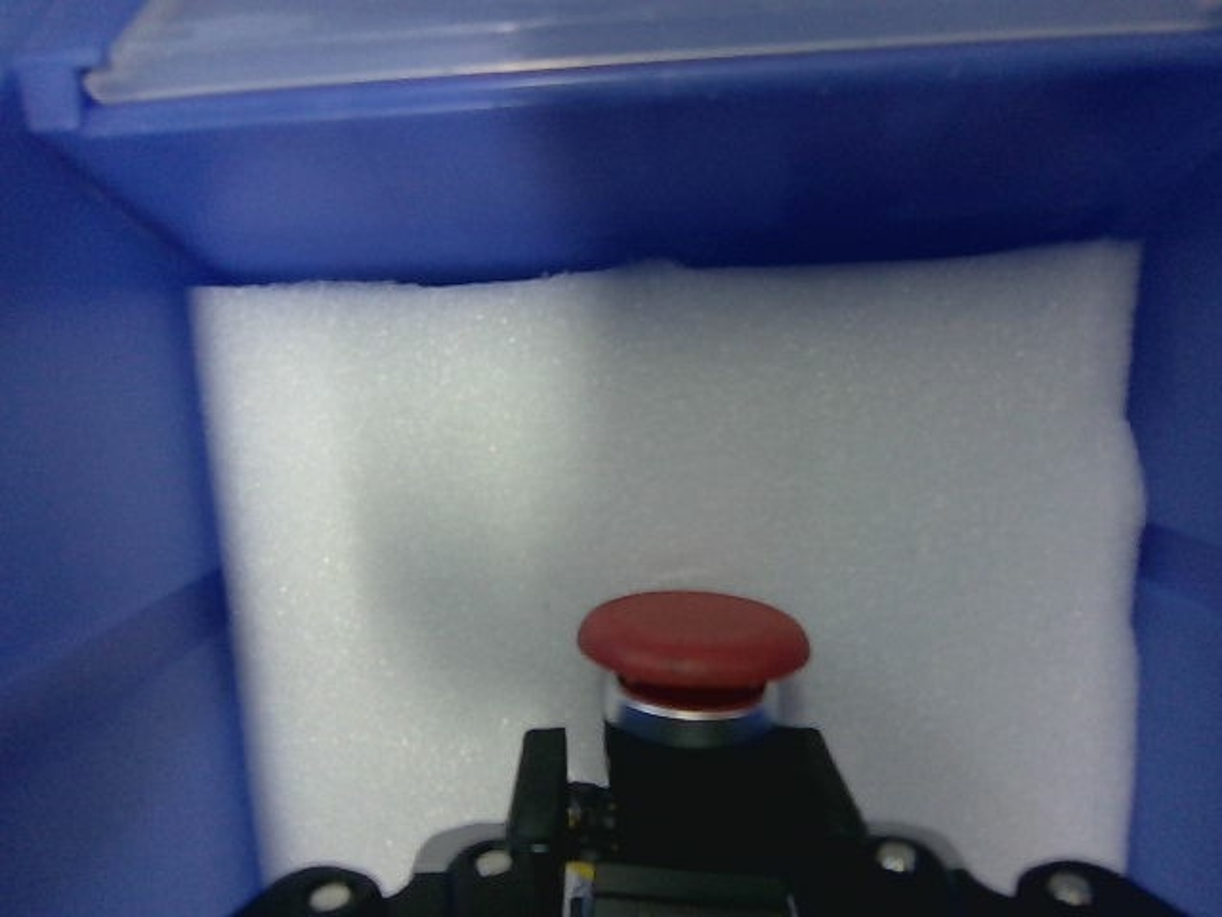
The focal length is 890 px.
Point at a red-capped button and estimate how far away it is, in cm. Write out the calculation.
Position in the image: (673, 644)
Opposite edges: (583, 649), (808, 649)
Size in the image = 808 − 583 = 225 px
Physical size ≈ 3.9 cm
Depth = focal length × physical size / size in the image = 890 × 3.9 / 225 = 15.4 cm
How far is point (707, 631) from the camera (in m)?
0.154
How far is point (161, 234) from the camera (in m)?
0.154
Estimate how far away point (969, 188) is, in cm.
14.9
